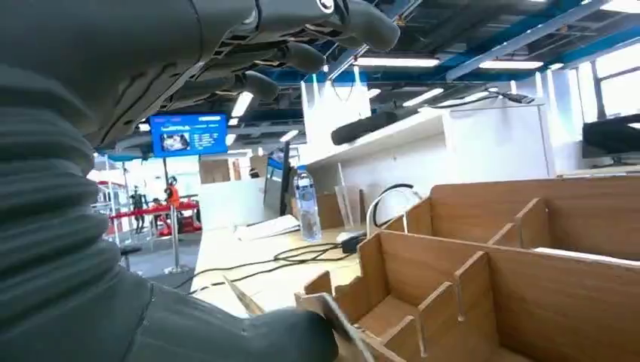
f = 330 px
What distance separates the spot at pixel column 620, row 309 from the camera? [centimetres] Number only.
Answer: 12.1
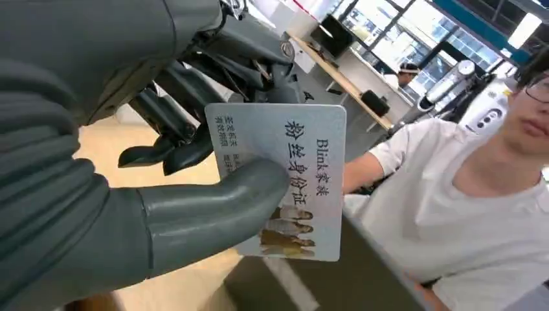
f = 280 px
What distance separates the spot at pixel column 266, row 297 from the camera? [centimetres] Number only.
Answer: 30.1
